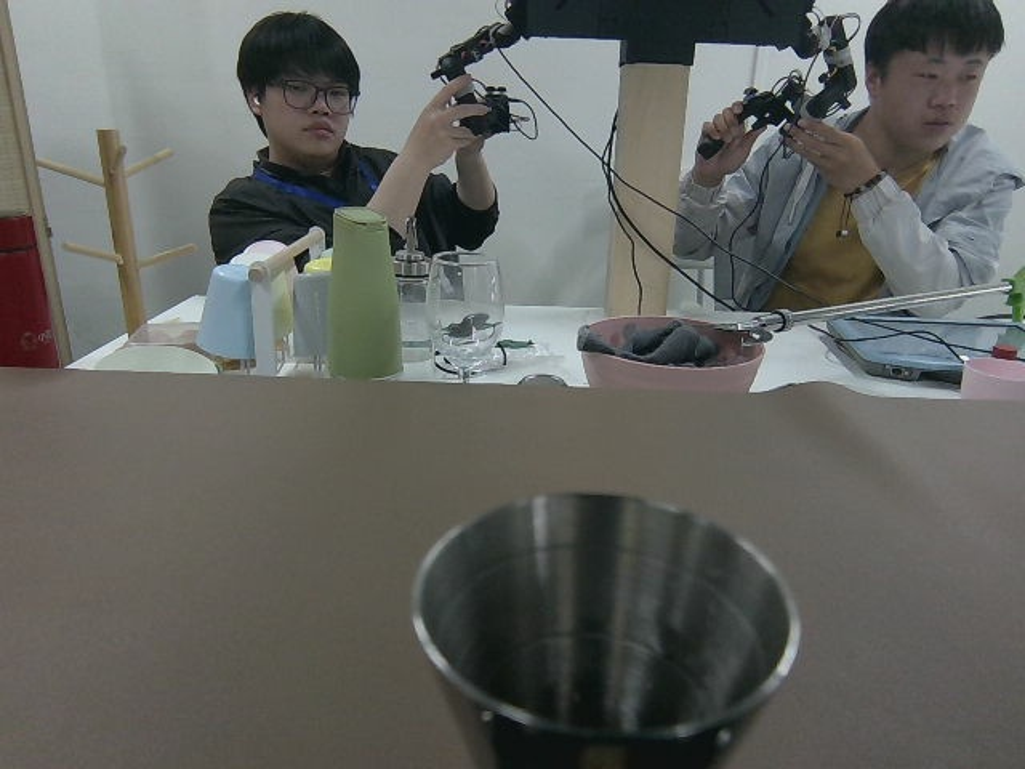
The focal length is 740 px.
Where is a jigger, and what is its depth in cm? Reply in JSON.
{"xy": [599, 632], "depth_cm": 21.3}
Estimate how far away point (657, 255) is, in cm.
118.4
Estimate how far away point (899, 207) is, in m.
1.218
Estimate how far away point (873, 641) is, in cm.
34.1
